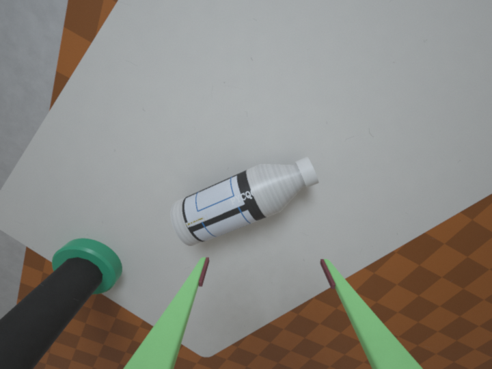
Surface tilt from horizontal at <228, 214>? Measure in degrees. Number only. 4
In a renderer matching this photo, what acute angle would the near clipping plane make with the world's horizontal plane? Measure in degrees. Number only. 23
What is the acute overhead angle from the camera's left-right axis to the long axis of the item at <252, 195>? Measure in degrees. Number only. 26
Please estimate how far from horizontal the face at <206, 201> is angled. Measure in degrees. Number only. 49
